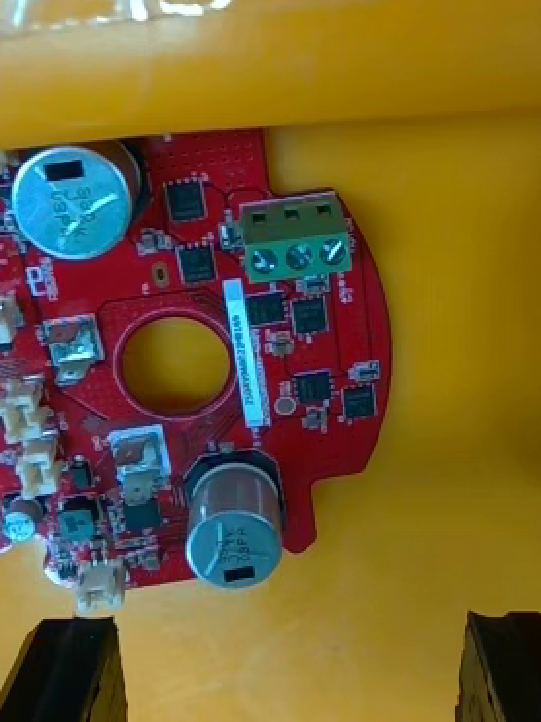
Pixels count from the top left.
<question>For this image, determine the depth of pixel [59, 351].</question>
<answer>~5.1 inches</answer>
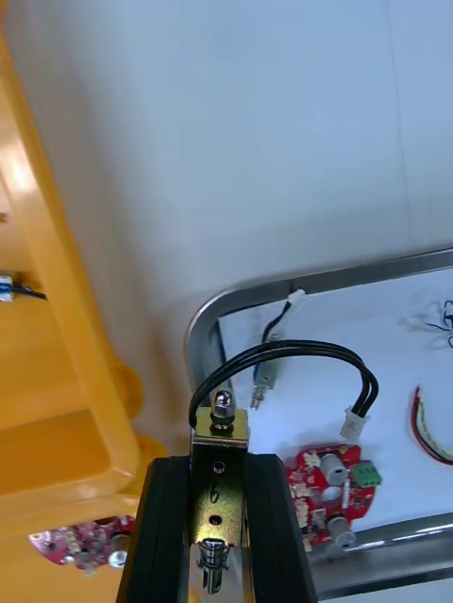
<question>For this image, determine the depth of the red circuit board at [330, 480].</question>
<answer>~10.1 inches</answer>
